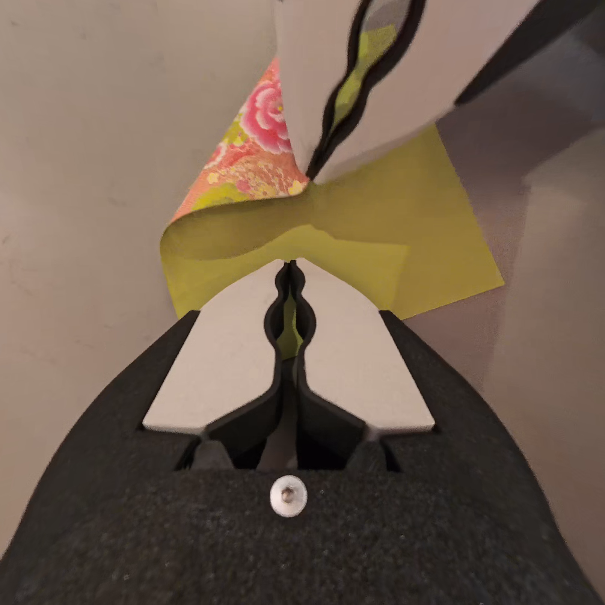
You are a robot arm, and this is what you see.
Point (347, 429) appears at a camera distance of 67 mm.
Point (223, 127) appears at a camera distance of 151 mm.
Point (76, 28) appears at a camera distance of 151 mm.
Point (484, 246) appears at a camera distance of 152 mm.
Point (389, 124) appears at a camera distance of 97 mm.
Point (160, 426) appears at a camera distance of 64 mm.
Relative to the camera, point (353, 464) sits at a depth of 58 mm.
